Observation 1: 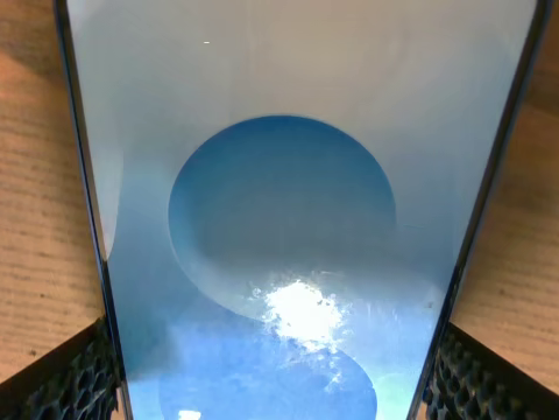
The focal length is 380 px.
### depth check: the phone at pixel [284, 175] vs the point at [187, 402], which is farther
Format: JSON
{"value": "point at [187, 402]"}

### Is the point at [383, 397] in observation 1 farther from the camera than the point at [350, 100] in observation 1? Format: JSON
{"value": true}

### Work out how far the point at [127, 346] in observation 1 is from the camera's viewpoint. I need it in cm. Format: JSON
{"value_cm": 9.0}

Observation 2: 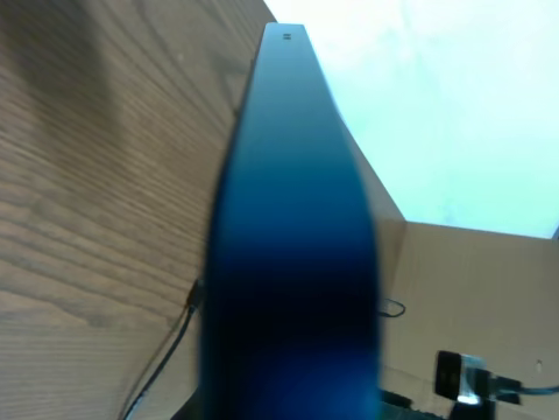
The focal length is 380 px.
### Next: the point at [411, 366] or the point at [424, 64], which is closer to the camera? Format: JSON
{"value": "point at [424, 64]"}

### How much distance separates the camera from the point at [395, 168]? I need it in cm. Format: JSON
{"value_cm": 77.5}

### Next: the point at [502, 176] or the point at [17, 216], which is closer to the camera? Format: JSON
{"value": "point at [17, 216]"}

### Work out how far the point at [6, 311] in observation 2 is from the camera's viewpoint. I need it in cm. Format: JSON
{"value_cm": 22.7}

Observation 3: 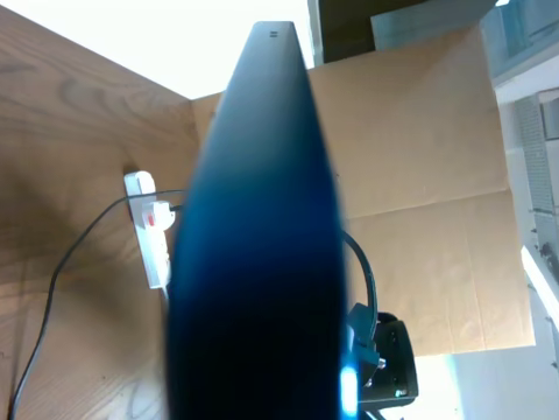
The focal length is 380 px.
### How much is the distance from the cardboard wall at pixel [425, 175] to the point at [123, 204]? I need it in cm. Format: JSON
{"value_cm": 70.4}

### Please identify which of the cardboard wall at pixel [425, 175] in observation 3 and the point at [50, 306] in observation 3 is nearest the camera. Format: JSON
{"value": "point at [50, 306] in observation 3"}

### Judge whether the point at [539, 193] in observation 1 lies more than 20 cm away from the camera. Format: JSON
{"value": false}

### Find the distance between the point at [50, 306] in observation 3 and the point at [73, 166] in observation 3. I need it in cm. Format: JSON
{"value_cm": 19.2}

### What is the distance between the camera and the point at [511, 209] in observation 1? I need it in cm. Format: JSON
{"value_cm": 8.1}

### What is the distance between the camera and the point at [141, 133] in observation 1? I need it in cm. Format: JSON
{"value_cm": 7.1}

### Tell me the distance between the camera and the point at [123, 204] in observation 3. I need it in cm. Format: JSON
{"value_cm": 62.9}

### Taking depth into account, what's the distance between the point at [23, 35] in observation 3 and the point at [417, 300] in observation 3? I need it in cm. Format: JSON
{"value_cm": 97.0}

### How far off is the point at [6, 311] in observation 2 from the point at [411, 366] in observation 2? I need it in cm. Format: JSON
{"value_cm": 93.8}

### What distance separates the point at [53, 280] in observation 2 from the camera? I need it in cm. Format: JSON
{"value_cm": 24.9}

